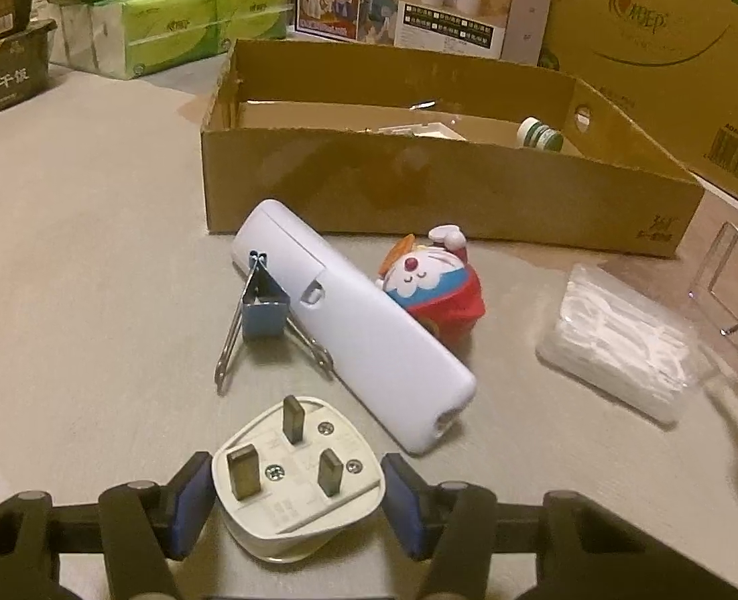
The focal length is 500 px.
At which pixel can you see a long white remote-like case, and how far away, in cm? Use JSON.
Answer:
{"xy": [354, 326], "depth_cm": 20.5}

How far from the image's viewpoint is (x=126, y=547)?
0.07 meters

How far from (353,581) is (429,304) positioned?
111mm

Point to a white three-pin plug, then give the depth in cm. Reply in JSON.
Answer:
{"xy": [297, 481], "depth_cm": 13.9}

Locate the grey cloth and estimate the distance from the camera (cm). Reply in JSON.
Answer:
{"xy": [12, 320], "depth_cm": 20.7}

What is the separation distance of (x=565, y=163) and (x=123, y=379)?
10.20 inches

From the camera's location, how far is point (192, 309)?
23.0cm

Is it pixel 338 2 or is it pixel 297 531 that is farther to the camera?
pixel 338 2

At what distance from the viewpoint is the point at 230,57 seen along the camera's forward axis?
0.34 metres

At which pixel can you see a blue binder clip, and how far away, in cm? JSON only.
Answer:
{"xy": [265, 316], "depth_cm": 20.0}

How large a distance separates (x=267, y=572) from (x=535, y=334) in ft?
0.57

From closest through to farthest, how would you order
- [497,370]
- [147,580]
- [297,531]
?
1. [147,580]
2. [297,531]
3. [497,370]

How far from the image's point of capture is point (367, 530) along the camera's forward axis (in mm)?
163

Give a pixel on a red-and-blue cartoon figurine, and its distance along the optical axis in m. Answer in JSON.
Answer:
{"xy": [438, 283], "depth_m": 0.205}

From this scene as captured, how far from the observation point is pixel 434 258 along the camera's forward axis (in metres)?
0.21

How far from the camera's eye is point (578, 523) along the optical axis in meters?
0.09

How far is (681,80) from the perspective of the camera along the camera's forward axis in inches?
18.11

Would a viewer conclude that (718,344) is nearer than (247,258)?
No

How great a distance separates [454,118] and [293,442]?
1.283 feet

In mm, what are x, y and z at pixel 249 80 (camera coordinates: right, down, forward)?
(-101, -199, 409)

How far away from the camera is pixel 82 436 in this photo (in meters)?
0.17

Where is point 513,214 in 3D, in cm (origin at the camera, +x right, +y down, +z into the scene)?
(8.8, -5.2, 29.2)
